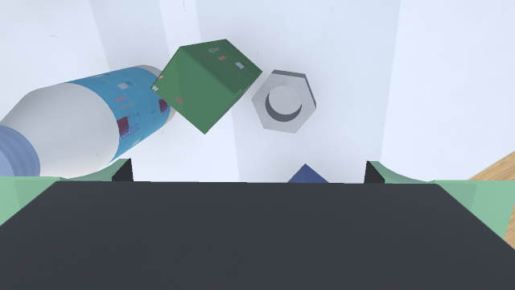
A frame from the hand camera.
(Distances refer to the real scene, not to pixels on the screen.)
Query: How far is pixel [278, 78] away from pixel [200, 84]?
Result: 78 mm
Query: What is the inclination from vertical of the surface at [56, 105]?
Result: 23°
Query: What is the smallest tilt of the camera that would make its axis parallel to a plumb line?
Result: 21°
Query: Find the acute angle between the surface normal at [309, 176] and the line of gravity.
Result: 90°
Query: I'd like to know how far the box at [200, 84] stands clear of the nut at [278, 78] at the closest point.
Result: 5 mm
